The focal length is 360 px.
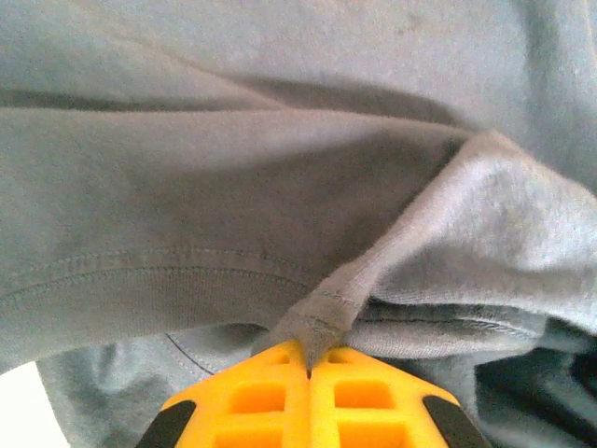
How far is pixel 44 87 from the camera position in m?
0.123

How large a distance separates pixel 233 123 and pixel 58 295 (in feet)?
0.234

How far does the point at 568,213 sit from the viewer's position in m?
0.091

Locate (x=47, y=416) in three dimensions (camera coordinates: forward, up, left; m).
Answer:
(0.138, -0.074, 0.098)

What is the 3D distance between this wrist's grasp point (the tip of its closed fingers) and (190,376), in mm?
72

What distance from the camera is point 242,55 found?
144 millimetres

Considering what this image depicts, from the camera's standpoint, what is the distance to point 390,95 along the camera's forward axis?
0.156 m

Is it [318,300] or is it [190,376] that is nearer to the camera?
[318,300]

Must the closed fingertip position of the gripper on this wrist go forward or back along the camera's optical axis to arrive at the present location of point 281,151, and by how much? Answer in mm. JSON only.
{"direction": "forward", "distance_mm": 26}

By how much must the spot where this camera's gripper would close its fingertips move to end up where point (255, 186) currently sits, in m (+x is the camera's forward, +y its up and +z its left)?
(0.026, 0.047, 0.017)

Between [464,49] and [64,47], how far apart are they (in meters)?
0.159

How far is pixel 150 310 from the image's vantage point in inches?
4.21

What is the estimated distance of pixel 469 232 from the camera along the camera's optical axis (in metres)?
0.093

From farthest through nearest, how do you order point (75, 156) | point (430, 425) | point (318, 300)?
point (75, 156) > point (318, 300) > point (430, 425)

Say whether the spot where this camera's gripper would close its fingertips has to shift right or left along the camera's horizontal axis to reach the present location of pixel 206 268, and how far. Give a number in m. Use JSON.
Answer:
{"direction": "left", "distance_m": 0.030}

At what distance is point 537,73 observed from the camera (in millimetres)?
166

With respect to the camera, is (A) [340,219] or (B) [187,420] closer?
(B) [187,420]

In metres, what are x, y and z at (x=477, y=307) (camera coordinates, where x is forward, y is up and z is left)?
(0.093, -0.021, -0.045)

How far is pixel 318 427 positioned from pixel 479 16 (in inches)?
6.98

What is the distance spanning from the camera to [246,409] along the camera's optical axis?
0.073 metres

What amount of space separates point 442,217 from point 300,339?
4.6 cm

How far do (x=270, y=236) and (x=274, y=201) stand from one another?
0.012 metres

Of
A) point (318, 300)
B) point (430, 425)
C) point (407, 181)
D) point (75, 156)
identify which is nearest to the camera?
point (430, 425)

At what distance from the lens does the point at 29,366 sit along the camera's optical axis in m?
0.137

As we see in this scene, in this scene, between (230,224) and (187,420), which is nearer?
(187,420)

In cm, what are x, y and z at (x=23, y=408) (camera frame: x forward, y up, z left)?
(13.6, -6.9, 10.5)

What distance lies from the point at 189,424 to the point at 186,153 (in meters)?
0.078
